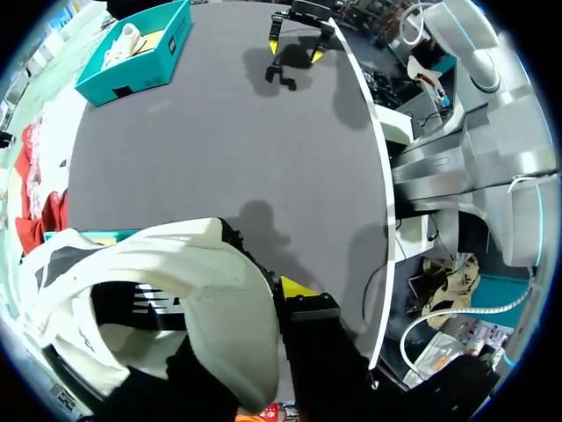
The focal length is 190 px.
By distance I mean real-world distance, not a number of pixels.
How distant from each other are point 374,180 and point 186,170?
491 mm

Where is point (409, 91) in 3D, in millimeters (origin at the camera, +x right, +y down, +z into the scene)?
(1616, -1420, 1436)

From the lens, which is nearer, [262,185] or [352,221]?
[262,185]

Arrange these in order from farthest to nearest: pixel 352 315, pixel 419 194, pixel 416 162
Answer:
pixel 419 194, pixel 416 162, pixel 352 315

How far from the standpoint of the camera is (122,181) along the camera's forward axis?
33.9 centimetres

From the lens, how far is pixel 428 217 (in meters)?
0.816

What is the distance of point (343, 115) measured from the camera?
46.5cm

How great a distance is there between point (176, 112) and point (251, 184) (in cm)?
27.1

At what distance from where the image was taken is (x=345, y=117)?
0.465 metres

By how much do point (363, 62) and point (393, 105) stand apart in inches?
24.20

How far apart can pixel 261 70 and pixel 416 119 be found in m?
1.059

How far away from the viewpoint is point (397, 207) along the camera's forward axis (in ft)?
2.609

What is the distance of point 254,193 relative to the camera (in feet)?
1.324

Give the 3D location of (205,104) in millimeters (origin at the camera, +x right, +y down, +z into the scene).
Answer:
(-175, -266, 388)

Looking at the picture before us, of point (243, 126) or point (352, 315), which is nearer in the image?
point (243, 126)

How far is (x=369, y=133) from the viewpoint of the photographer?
0.481 metres

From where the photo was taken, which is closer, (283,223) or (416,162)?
(283,223)

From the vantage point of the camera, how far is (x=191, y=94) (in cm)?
38.1

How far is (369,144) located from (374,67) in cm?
188.6

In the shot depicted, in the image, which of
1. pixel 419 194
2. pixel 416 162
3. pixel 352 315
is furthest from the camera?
pixel 419 194

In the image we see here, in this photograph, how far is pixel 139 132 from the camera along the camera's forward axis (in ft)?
1.150

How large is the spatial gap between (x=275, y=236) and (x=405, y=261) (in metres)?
1.588

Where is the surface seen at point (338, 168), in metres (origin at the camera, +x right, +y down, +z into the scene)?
(0.163, -0.108, 0.449)
